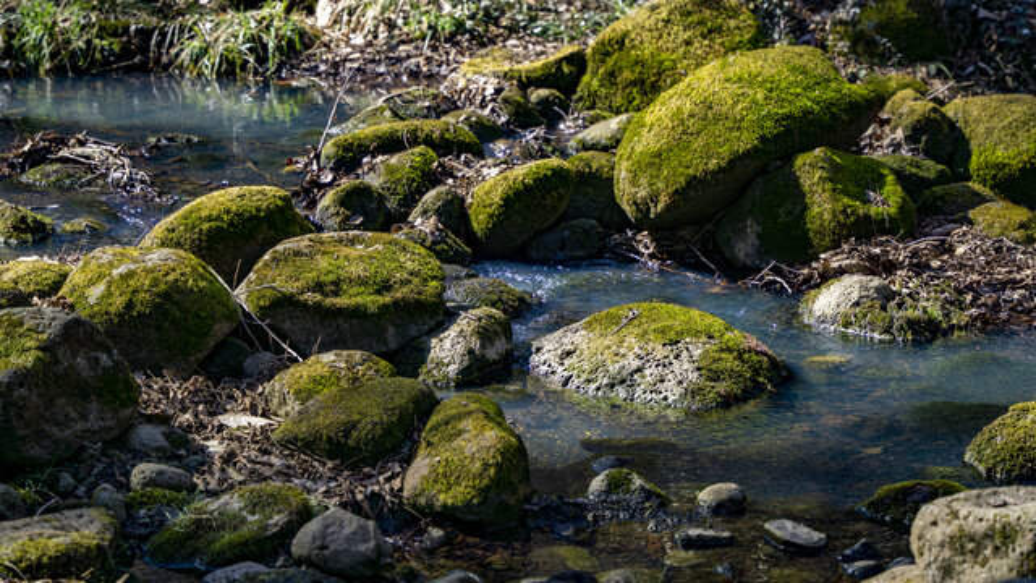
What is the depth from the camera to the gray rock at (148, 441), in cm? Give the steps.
Edge pixels: (125, 438), (172, 450)
Physical size across the view ≈ 24.8 cm
Size in pixels = √((172 − 125)² + (450 − 438)²) = 49 px
Focal length ≈ 940 px
Distance = focal length × physical size / size in pixels = 940 × 24.8 / 49 = 475.8 cm
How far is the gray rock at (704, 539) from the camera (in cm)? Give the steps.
Edge pixels: (673, 537), (735, 537)
Physical size across the view ≈ 27.8 cm
Size in pixels = 735 − 673 = 62 px
Distance = focal length × physical size / size in pixels = 940 × 27.8 / 62 = 421.5 cm
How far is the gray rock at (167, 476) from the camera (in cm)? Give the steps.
Edge pixels: (129, 481), (196, 482)
Physical size across the view ≈ 31.8 cm
Size in pixels = √((196 − 129)² + (482 − 481)²) = 67 px
Distance = focal length × physical size / size in pixels = 940 × 31.8 / 67 = 446.1 cm
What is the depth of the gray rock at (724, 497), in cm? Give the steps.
Edge pixels: (695, 499), (747, 498)
Physical size across the view ≈ 24.9 cm
Size in pixels = √((747 − 695)² + (499 − 498)²) = 52 px
Distance = focal length × physical size / size in pixels = 940 × 24.9 / 52 = 450.1 cm
